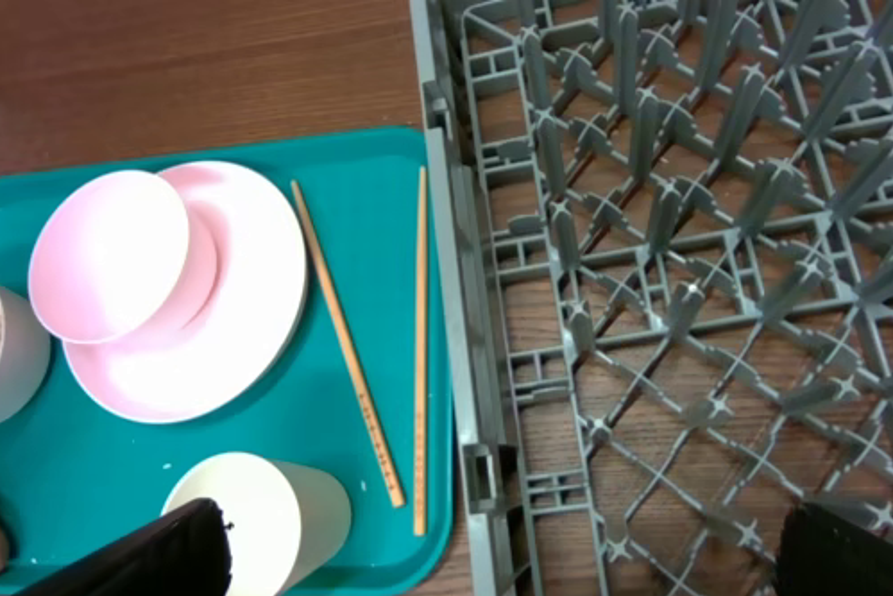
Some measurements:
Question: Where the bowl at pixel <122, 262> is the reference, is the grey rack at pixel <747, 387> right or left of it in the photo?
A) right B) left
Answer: A)

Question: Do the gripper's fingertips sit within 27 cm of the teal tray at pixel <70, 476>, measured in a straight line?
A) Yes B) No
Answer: B)

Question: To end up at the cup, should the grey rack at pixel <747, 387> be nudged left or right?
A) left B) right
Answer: A)

